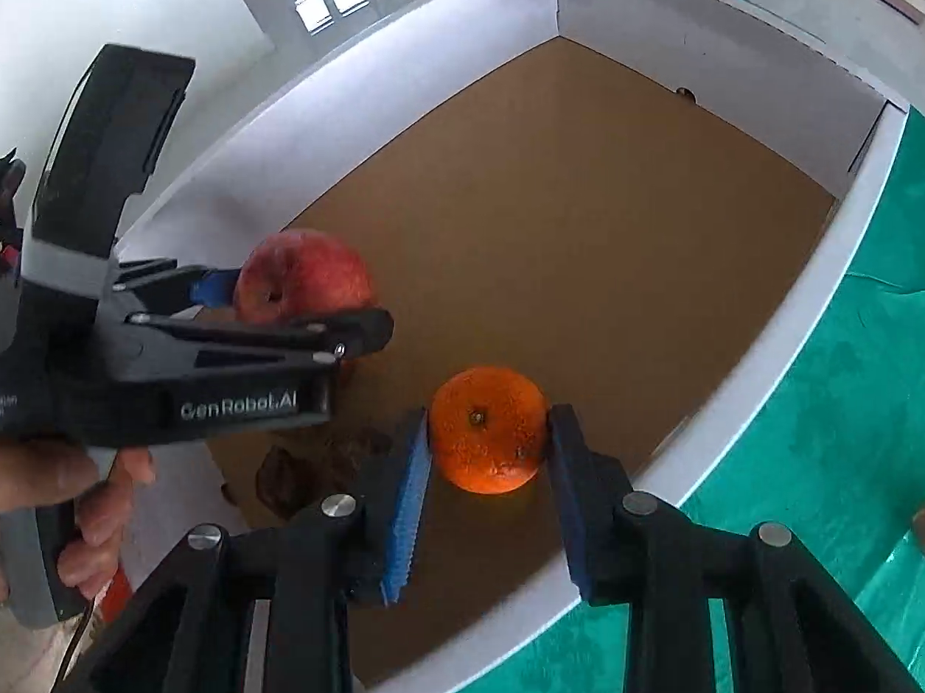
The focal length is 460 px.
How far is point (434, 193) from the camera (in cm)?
29.8
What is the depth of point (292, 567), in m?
0.063
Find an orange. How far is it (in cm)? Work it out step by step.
Location: (488, 416)
Endpoints: (429, 430), (546, 430)
Size in pixels = 546 - 429 = 117 px
Actual size ≈ 3.0 cm
Depth = focal length · actual size / size in pixels = 460 · 3.0 / 117 = 11.8 cm
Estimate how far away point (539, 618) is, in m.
0.108
